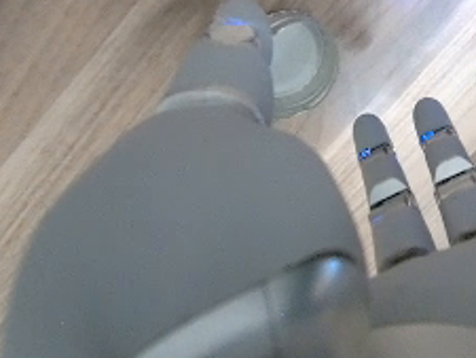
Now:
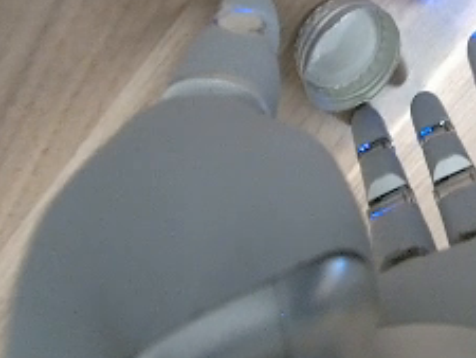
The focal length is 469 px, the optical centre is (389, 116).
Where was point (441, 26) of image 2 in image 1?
[385, 43]
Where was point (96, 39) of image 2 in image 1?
[36, 42]
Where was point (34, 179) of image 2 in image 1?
out of view
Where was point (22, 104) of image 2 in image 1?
out of view
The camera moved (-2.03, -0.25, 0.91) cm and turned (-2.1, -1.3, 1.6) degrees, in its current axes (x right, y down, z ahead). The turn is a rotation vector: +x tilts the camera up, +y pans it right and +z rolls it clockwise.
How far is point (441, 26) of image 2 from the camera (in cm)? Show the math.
Match in image 1: (385, 43)
Lens distortion: small, but non-square pixels can throw off triangulation
Estimated depth ≈ 20.1 cm
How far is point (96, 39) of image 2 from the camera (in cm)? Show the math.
Match in image 1: (36, 42)
Lens distortion: small, but non-square pixels can throw off triangulation
Estimated depth ≈ 13.5 cm
